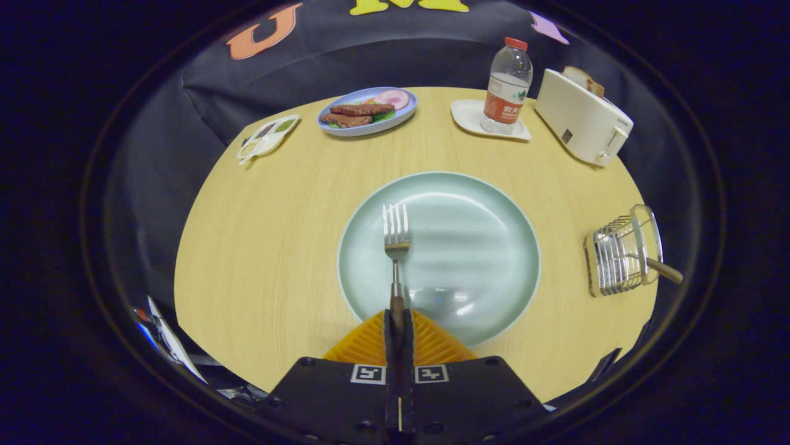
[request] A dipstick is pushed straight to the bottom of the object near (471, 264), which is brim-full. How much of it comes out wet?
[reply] 22 mm
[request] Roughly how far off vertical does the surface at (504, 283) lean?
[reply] 82 deg
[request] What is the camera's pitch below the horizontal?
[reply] 64 deg
